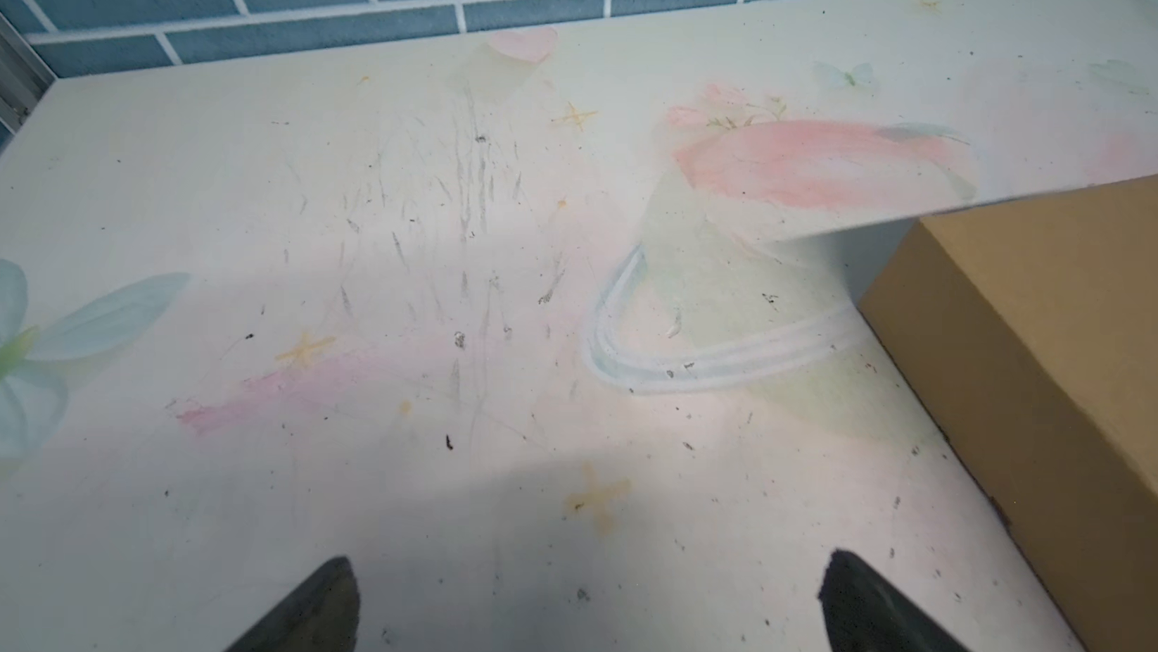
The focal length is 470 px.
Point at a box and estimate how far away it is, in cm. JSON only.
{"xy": [1099, 387], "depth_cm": 14.1}
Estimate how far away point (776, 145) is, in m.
0.286
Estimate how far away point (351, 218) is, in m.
0.250
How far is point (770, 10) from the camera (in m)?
0.385
